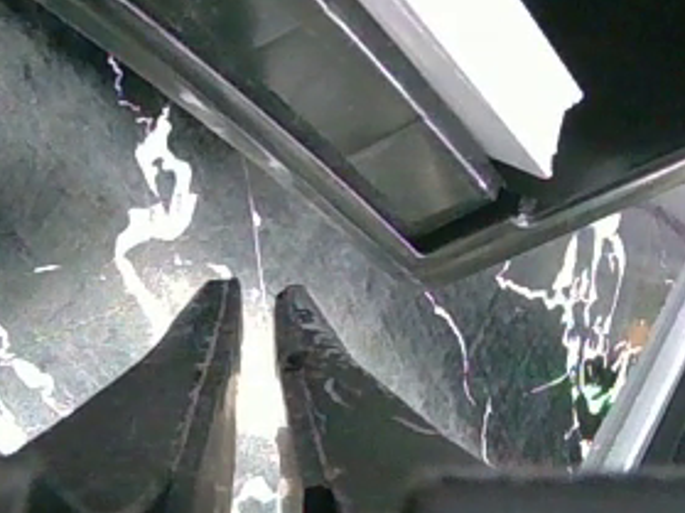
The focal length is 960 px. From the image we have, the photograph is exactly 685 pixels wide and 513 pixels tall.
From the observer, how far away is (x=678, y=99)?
16.3 centimetres

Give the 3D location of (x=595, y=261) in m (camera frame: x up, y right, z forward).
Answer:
(-0.001, 0.085, 0.334)

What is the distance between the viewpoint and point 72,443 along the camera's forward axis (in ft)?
0.273

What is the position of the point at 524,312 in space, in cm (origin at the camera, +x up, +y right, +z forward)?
(-1.7, 5.5, 29.9)

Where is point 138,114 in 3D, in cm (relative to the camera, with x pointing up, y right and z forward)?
(2.4, -3.4, 15.9)

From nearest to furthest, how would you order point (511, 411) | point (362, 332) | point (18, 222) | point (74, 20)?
point (74, 20)
point (18, 222)
point (362, 332)
point (511, 411)

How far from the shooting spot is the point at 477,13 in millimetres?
128

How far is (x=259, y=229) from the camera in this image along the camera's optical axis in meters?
0.190

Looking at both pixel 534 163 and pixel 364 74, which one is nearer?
pixel 364 74

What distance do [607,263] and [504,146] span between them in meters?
0.207

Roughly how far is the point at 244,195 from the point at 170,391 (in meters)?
0.089

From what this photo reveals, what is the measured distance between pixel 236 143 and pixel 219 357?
0.038 m

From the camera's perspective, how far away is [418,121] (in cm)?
14.0

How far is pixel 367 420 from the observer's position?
0.092 m

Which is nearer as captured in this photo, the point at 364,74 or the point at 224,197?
the point at 364,74

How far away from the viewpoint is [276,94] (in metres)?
0.130

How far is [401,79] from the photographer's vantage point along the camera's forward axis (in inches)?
5.16

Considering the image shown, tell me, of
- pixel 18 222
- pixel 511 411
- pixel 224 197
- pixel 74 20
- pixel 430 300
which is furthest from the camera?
pixel 511 411

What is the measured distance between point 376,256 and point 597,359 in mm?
206

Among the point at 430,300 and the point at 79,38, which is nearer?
the point at 79,38

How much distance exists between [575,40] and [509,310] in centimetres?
12.9

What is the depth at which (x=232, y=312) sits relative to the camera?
0.443 ft

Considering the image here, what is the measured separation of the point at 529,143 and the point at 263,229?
63mm
